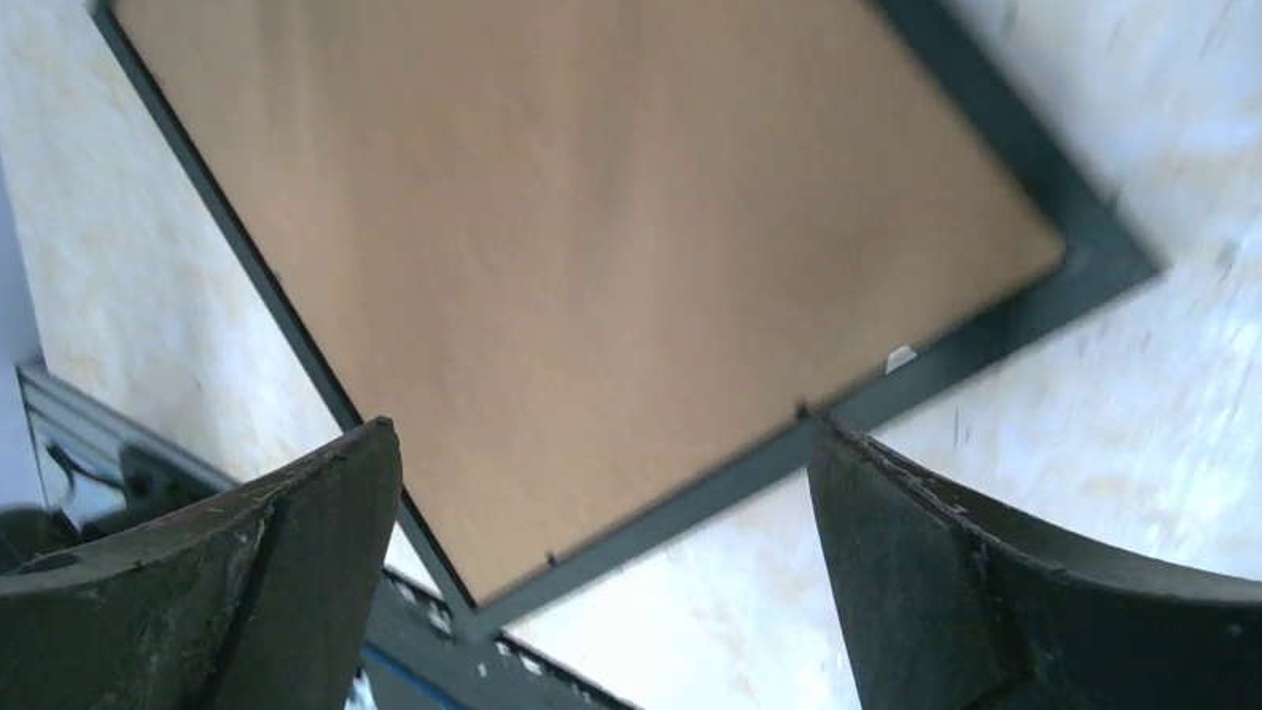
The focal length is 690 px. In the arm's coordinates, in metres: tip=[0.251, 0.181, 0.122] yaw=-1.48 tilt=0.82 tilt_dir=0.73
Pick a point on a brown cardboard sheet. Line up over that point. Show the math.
Brown cardboard sheet: pixel (618, 191)
Where the gripper would land: (779, 329)
Offset right in the image ≈ -0.064 m
Offset up in the image ≈ 0.046 m
Image right, in the arm's axes = (cos(yaw), sin(yaw)) = (cos(-1.48), sin(-1.48)) = (0.091, -0.996)
Image up, in the arm's axes = (-sin(yaw), cos(yaw)) = (0.996, 0.091)
Move = offset right × image right + offset up × image up = -0.064 × (0.091, -0.996) + 0.046 × (0.996, 0.091) = (0.040, 0.068) m
Target = tip + move = (0.251, 0.181) + (0.040, 0.068) = (0.291, 0.249) m
Distance to move = √(0.040² + 0.068²) = 0.079 m
Lined up already (within 0.02 m)? 0.079 ≥ 0.02, so no
